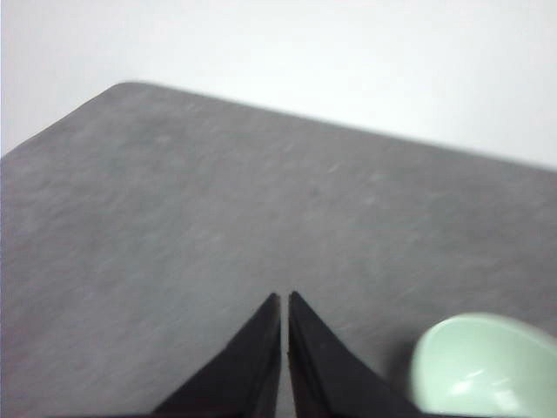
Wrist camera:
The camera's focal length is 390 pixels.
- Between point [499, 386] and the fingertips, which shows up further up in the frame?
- The fingertips.
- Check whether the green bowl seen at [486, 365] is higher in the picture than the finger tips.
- No.
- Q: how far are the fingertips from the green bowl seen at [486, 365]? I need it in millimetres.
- About 239 millimetres.
